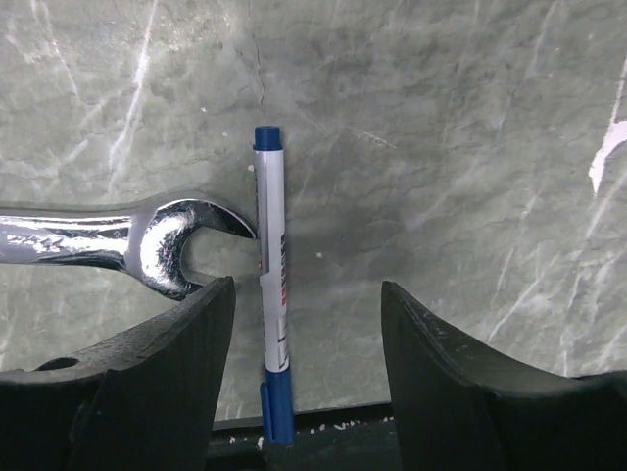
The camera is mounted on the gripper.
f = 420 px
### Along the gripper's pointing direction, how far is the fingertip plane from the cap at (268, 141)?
1.6 inches

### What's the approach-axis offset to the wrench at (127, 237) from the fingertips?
0.6 inches

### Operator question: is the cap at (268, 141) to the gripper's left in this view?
yes

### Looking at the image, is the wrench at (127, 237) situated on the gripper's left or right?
left

